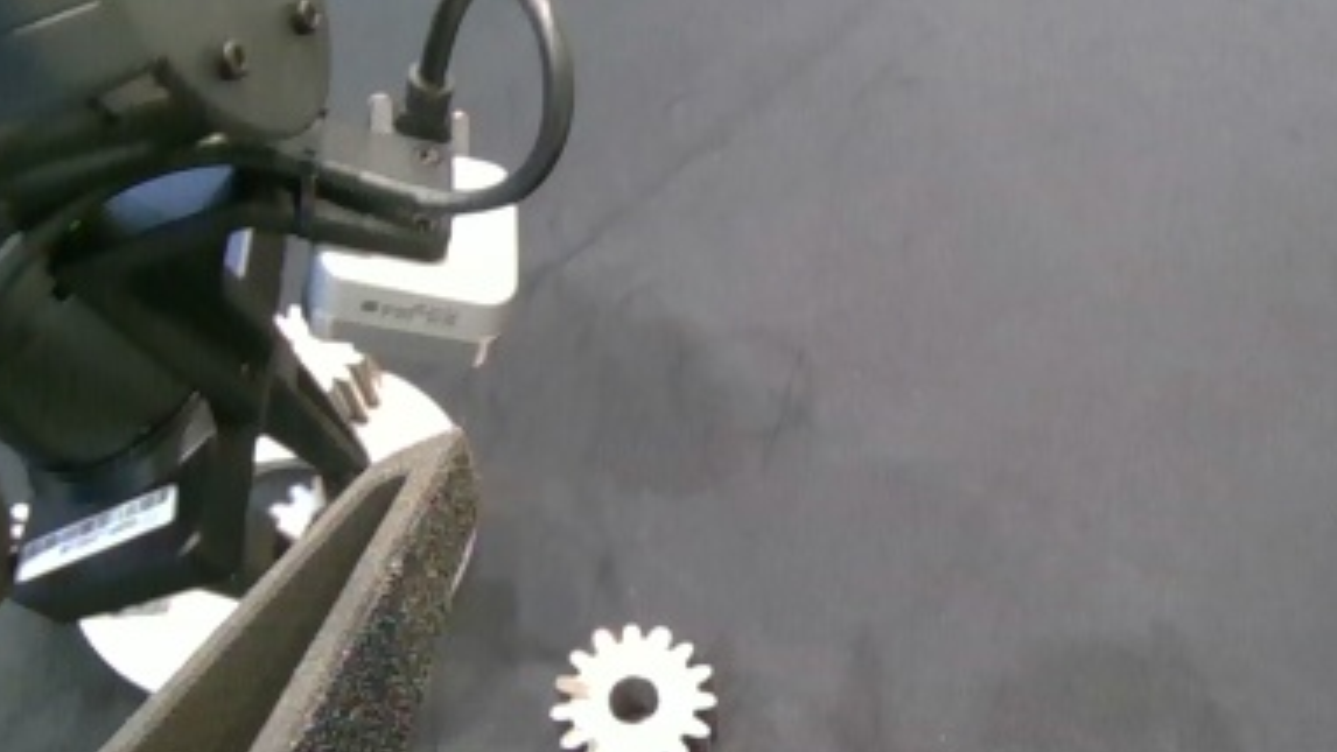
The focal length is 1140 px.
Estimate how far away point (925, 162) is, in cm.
51.1
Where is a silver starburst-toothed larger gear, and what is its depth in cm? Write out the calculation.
Pixel: (638, 694)
Opposite edges: (558, 704), (712, 704)
Span in pixels = 712 - 558 = 154 px
True span ≈ 4.8 cm
Distance = focal length × true span / span in pixels = 1140 × 4.8 / 154 = 35.5 cm
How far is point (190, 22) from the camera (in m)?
0.196
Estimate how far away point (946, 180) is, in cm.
50.6
